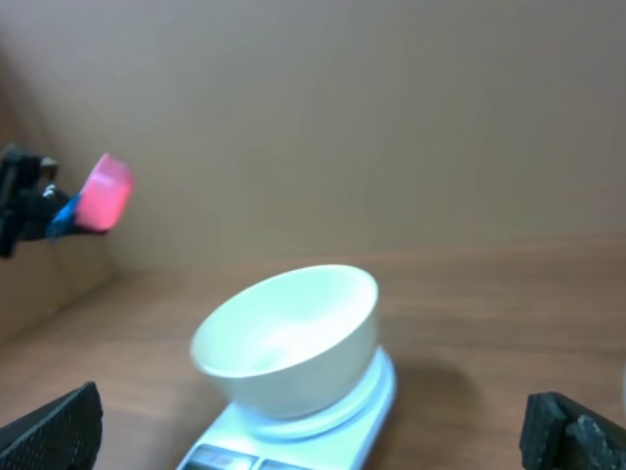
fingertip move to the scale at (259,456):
Left 2.0 inches; down 9.0 inches; forward 7.2 inches.
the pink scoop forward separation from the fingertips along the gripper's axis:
13.0 inches.
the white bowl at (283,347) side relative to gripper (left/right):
Left.
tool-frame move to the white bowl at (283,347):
Left 1.5 inches; down 8.2 inches; forward 11.8 inches.
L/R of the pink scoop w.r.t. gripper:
Left.
